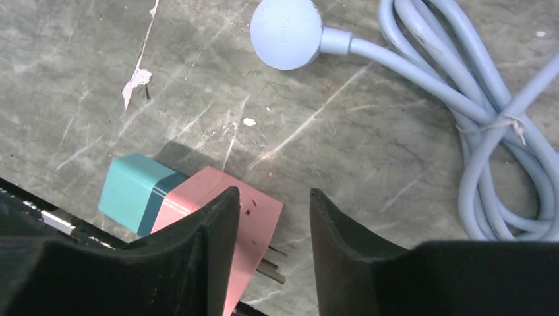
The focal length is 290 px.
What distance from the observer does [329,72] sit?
17.5 cm

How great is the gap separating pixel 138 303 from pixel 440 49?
0.498 ft

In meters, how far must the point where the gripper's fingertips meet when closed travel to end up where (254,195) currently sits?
0.04

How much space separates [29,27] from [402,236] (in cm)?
29.3

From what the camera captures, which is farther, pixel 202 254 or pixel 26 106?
pixel 26 106

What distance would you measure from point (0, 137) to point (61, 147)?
52mm

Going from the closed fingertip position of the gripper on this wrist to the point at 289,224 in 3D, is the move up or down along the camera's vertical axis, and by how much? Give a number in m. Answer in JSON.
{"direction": "down", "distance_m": 0.030}

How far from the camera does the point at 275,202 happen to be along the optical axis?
194 mm

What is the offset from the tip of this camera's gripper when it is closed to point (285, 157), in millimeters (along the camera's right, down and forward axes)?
(6, -18, 42)

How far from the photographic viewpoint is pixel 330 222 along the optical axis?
9.3 cm

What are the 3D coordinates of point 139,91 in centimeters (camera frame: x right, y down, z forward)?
(-9.9, -4.5, 19.4)

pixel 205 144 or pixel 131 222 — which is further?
pixel 205 144

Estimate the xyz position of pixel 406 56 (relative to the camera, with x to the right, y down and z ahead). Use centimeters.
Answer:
(6.2, -5.1, 14.4)

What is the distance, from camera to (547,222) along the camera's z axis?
0.17m

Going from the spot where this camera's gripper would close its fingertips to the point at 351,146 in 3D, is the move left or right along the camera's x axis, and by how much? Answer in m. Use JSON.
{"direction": "right", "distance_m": 0.048}

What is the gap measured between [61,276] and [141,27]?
19.1 cm

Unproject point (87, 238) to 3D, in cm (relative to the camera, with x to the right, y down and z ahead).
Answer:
(-16.0, 6.7, 23.0)

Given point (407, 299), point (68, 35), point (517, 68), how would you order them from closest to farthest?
point (407, 299) < point (517, 68) < point (68, 35)

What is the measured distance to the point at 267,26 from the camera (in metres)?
0.14

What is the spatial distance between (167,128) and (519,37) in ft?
0.72

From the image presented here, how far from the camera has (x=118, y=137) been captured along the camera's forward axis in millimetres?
206

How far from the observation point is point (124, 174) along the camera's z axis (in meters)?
0.17

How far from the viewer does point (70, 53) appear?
7.69 inches

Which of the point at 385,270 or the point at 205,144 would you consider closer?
the point at 385,270

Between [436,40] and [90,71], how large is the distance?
0.22m

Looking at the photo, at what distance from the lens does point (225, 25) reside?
0.18 m

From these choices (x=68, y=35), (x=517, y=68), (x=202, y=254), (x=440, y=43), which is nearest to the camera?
(x=202, y=254)
